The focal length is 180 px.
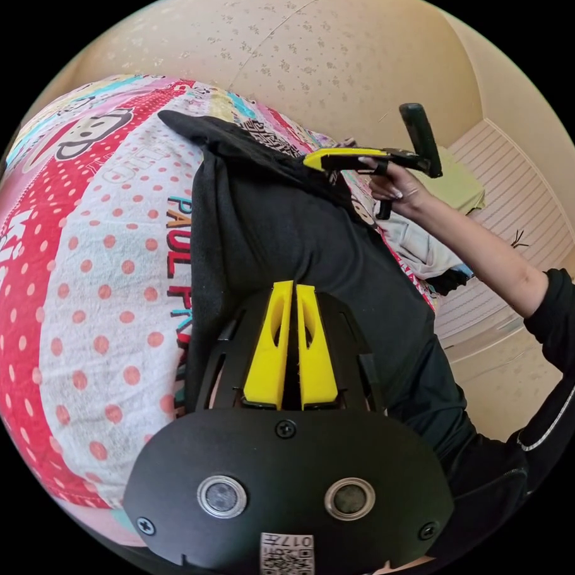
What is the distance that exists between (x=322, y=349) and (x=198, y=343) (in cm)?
6.0

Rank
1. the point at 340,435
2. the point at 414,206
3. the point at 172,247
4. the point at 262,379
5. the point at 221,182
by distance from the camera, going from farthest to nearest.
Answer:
the point at 414,206, the point at 221,182, the point at 172,247, the point at 262,379, the point at 340,435

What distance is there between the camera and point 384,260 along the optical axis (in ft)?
1.013

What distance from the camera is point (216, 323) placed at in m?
0.089

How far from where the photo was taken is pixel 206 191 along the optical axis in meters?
0.131

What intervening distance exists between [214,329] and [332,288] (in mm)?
125

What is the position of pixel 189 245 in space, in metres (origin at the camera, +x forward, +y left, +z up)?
(0.106, 0.065, 0.028)

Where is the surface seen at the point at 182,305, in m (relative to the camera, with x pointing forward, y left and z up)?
(0.086, 0.056, -0.009)

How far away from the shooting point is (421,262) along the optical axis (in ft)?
1.443

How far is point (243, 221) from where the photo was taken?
152 mm

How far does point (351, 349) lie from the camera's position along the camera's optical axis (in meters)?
0.077

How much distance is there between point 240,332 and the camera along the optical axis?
8.6cm

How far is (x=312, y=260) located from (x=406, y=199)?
0.674 ft

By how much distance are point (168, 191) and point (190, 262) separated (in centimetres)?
7.6

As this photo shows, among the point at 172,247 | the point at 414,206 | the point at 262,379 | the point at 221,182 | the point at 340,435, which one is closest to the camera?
the point at 340,435

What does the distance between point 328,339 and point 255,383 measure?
0.129ft

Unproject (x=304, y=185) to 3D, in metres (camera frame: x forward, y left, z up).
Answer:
(0.259, -0.026, 0.164)

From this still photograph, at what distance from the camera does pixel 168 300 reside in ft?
0.269

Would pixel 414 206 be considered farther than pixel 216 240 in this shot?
Yes

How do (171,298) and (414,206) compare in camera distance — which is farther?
(414,206)

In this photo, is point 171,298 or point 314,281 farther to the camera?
point 314,281

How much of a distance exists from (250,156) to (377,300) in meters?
0.237

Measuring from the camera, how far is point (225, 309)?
0.315 feet
